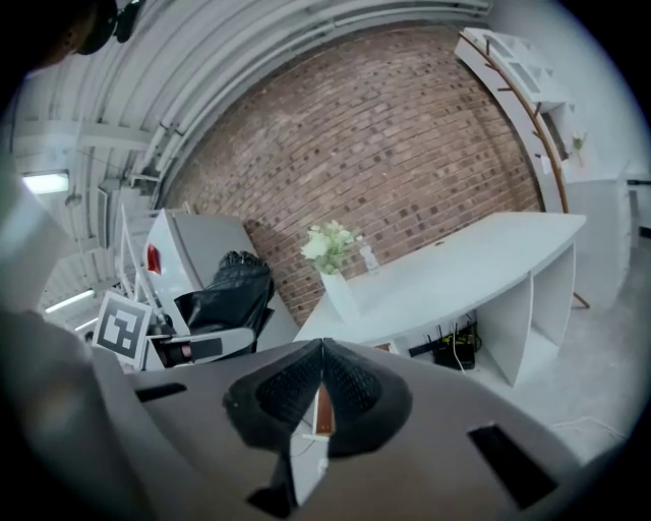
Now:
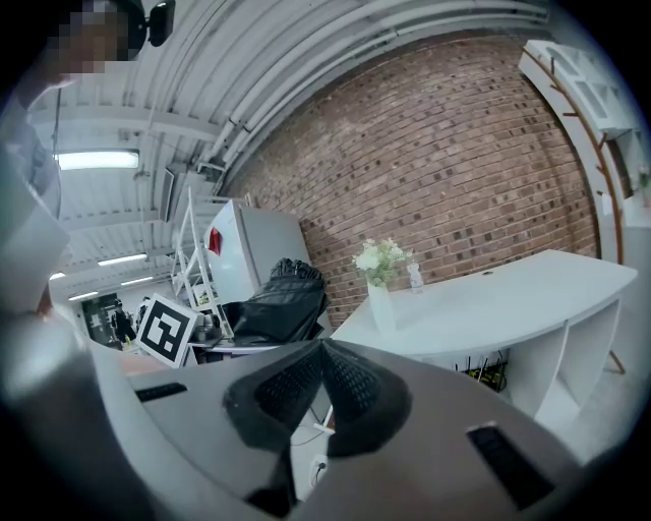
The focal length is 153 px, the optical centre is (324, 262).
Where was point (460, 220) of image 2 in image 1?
[404, 198]
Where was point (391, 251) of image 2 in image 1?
[338, 235]
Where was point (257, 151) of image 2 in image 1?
[192, 154]
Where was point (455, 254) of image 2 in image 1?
[404, 231]
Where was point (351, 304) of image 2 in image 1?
[312, 300]
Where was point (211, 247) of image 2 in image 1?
[150, 267]
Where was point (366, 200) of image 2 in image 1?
[309, 191]
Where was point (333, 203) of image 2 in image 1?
[275, 198]
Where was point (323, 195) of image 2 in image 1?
[265, 192]
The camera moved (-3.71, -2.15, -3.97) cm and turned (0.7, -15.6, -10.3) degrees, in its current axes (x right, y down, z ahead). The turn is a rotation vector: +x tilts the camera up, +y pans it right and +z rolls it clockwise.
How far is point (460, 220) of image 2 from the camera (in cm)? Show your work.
In image 1: (404, 198)
Lens distortion: too large to triangulate
Depth ≈ 66.7 cm
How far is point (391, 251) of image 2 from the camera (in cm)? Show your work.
In image 1: (338, 235)
Lens distortion: small
With the camera's turn undone = (338, 235) rotated by (-0.7, 15.6, 10.3) degrees = (387, 242)
Parallax in y = 242 - 251 = -9 px, too small to triangulate
Depth ≈ 43.5 cm
